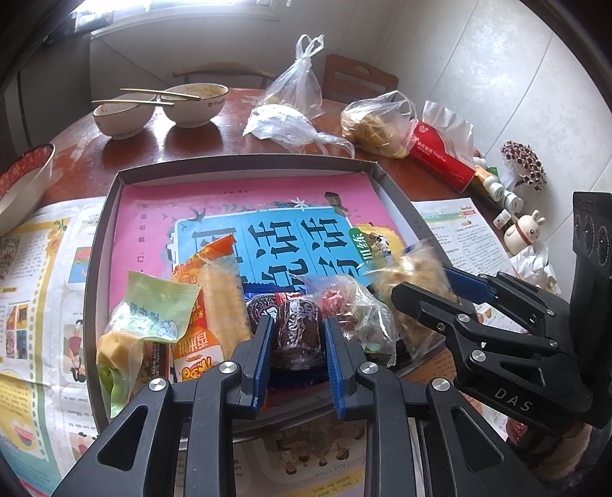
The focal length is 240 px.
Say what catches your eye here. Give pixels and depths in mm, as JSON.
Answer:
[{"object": "dark chocolate cookie pack", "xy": [297, 329], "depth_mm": 106}, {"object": "orange egg-roll packet", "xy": [214, 291], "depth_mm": 117}, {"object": "brown round table", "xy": [199, 142], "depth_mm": 288}, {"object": "grey shallow tray", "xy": [245, 164], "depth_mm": 225}, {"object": "green packet", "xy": [153, 306], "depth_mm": 120}]

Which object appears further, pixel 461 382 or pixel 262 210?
pixel 262 210

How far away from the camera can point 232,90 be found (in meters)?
0.461

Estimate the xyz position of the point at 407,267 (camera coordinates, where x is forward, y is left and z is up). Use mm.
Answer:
(144, -70, -3)

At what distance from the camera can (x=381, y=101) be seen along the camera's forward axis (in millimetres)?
354

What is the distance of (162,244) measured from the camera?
0.556 feet

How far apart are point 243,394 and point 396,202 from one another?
0.260 meters

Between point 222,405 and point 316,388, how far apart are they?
90mm

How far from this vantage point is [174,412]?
0.196ft

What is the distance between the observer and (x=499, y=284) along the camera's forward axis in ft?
0.409

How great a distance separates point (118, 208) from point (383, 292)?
23.1 centimetres

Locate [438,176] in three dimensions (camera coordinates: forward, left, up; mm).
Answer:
(420, -293, 184)

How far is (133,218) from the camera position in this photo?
0.169 m

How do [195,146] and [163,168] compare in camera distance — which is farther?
[195,146]

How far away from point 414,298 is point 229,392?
4.29 inches

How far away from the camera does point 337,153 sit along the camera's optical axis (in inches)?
11.26

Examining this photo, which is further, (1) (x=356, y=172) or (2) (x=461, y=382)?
(1) (x=356, y=172)

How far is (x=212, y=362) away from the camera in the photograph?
0.096 m
